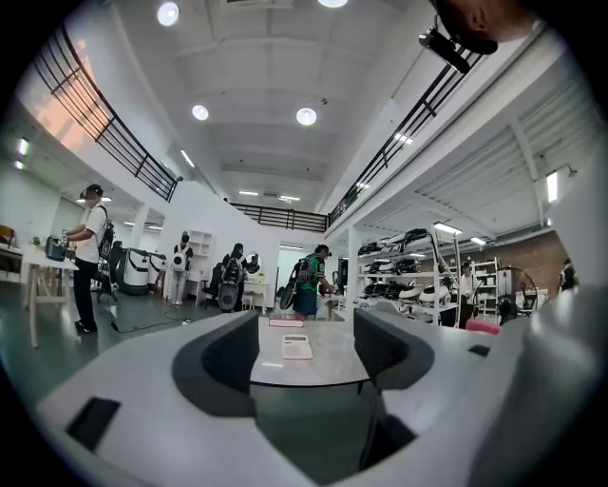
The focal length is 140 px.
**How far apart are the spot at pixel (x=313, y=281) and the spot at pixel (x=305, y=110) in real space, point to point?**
Just about 3.99 m.

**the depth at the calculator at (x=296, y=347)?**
Maybe 0.54 m.

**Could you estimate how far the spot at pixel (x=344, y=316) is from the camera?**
Its depth is about 3.39 m.

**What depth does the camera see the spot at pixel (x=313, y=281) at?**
About 2.27 m from the camera.

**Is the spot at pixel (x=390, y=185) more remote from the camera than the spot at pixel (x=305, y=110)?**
no

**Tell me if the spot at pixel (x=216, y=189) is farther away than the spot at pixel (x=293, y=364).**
yes

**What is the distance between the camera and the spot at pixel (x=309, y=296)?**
Close to 2.20 m.

